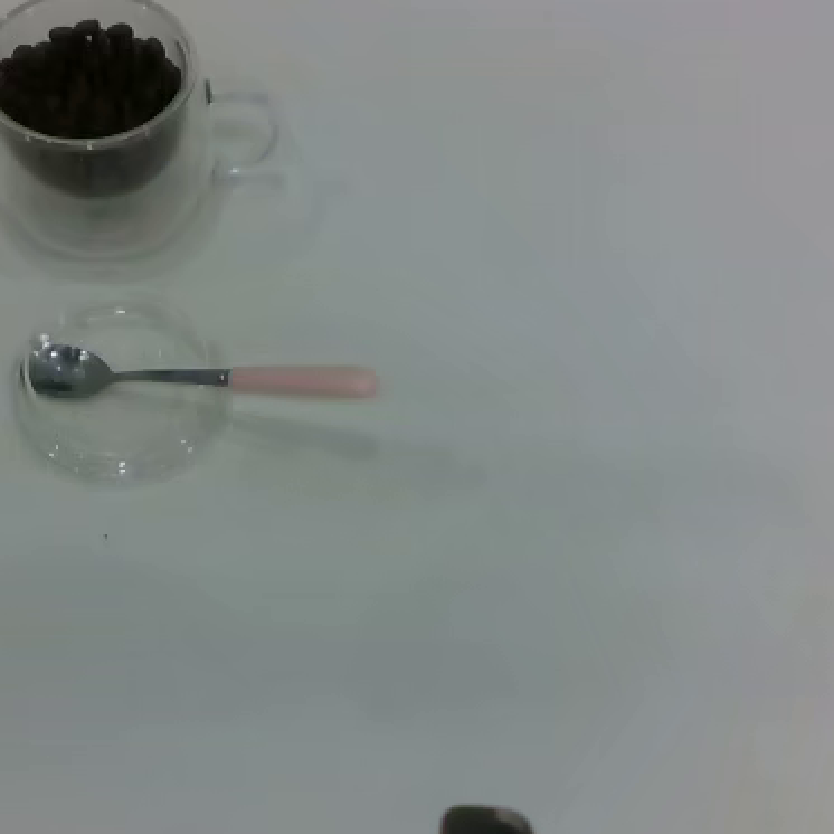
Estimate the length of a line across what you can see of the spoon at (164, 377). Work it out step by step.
True span: about 13.7 cm
Opposite edges: (25, 364), (363, 397)
Apparent span = sqrt((363 - 25)^2 + (397 - 364)^2) = 340 px
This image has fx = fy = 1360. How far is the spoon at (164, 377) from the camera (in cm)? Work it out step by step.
Distance from the camera = focal length * true span / apparent span = 1360 * 13.7 / 340 = 54.8 cm
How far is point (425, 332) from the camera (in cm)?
56.3
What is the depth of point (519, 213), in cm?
59.3
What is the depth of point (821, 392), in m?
0.550
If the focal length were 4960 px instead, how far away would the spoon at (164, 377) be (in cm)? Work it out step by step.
Distance from the camera = focal length * true span / apparent span = 4960 * 13.7 / 340 = 199.9 cm
